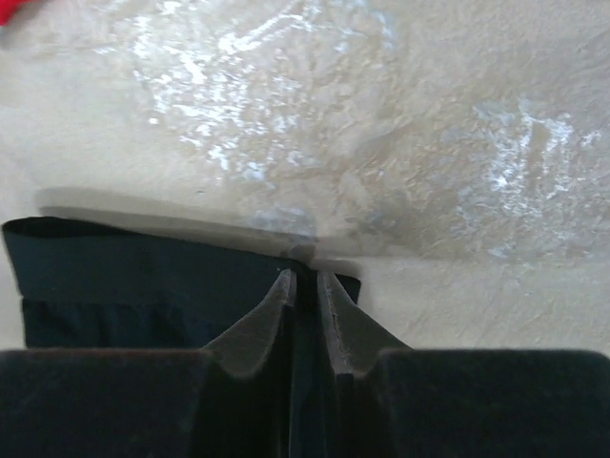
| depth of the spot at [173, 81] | 14.3 centimetres |
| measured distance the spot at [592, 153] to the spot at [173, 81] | 13.2 centimetres |
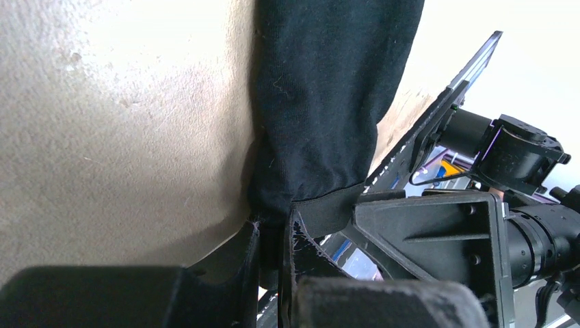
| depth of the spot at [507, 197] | 39.4 centimetres |
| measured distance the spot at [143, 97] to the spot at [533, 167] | 45.0 centimetres |
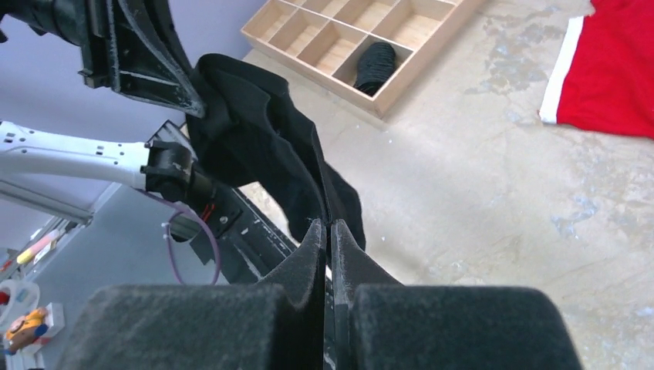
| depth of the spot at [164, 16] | 29.2 centimetres |
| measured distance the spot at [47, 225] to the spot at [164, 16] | 84.2 centimetres |
